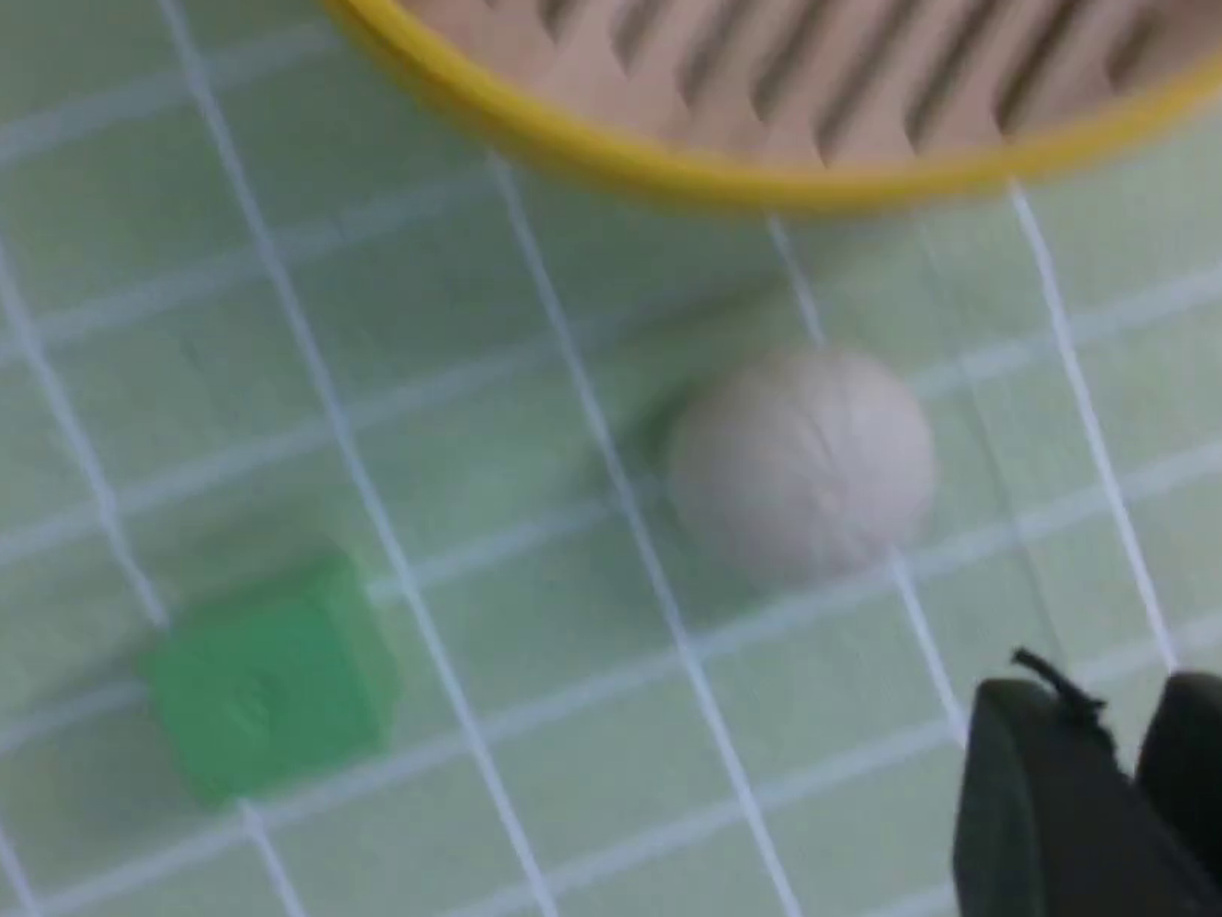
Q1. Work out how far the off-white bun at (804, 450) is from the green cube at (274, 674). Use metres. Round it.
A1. Approximately 0.10m.

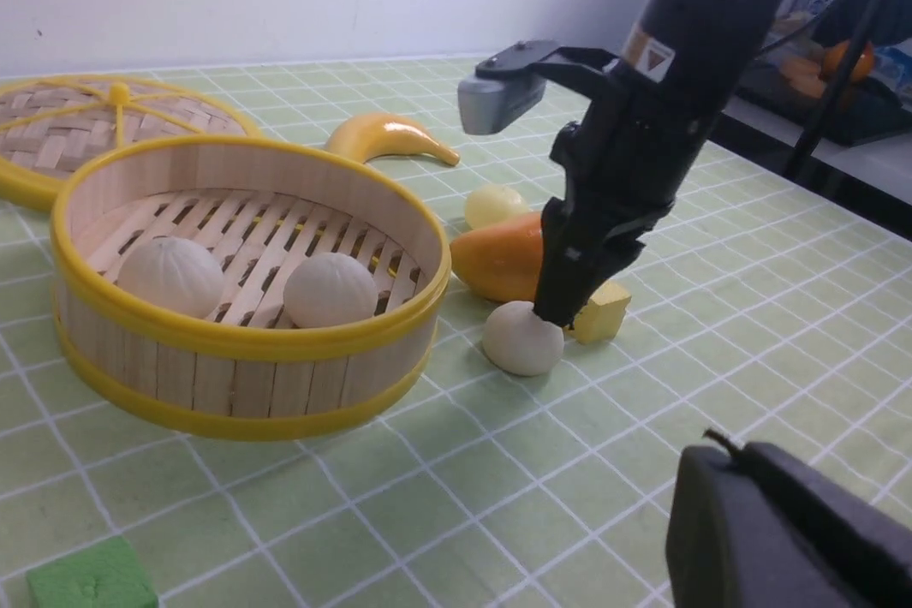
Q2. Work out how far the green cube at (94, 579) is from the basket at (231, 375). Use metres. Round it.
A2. Approximately 0.11m.

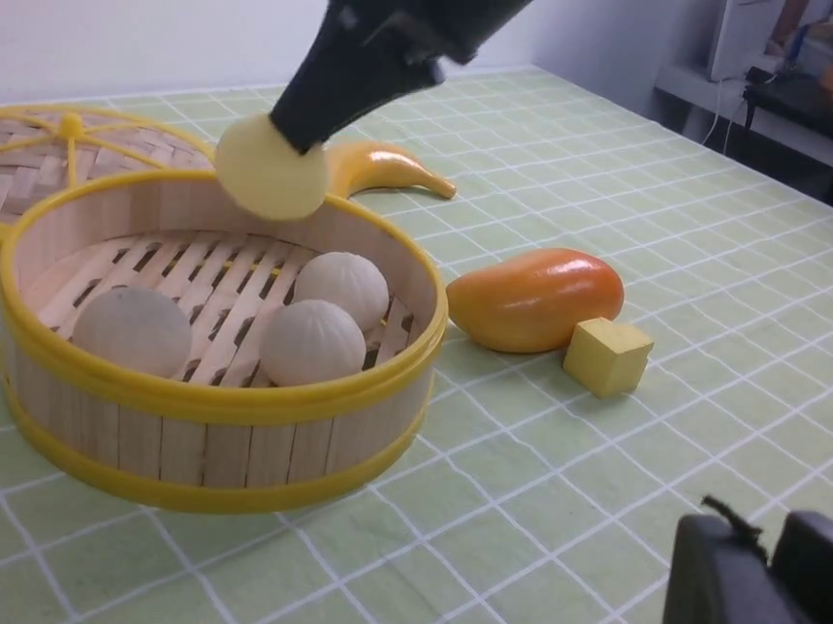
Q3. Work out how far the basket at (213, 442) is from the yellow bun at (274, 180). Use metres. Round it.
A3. Approximately 0.13m.

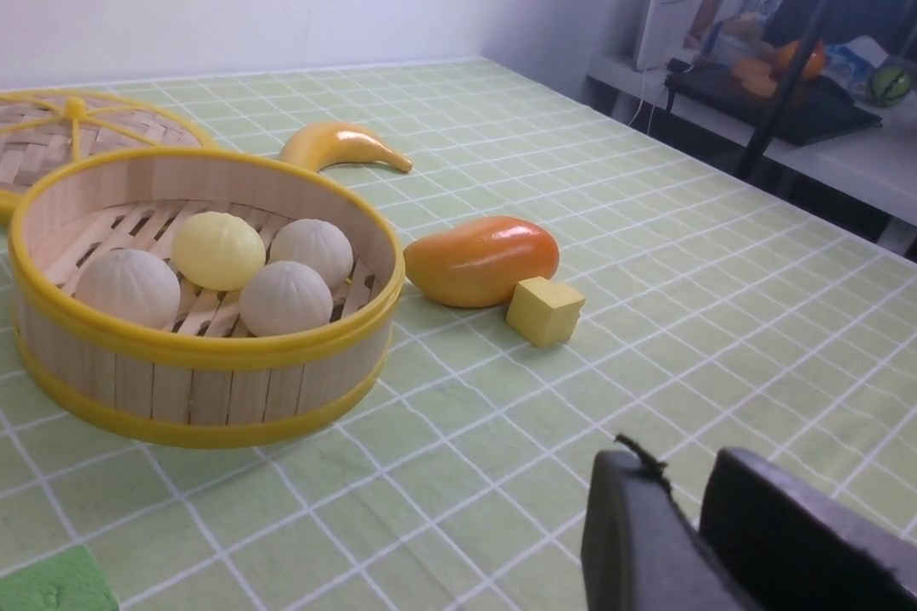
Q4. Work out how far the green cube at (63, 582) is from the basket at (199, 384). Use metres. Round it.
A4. Approximately 0.11m.

